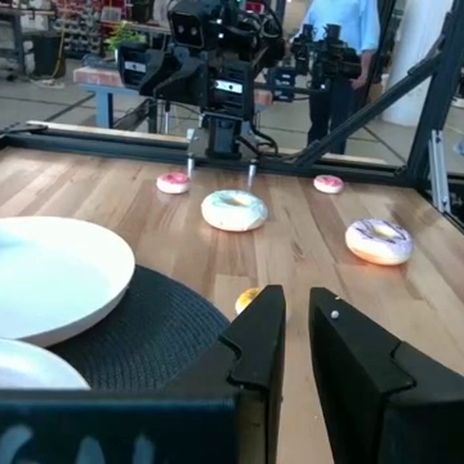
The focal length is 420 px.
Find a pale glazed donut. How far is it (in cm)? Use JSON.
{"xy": [379, 240], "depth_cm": 49.5}
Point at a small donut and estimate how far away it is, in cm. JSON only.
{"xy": [328, 182], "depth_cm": 70.5}
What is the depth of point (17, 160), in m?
0.652
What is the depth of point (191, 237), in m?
0.500
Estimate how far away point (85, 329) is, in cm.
33.4
